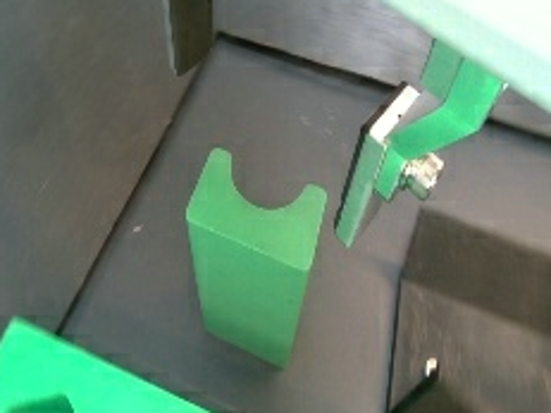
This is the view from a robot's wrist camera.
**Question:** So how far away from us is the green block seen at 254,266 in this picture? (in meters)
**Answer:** 0.173

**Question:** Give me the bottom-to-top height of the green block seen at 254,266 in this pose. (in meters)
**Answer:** 0.100

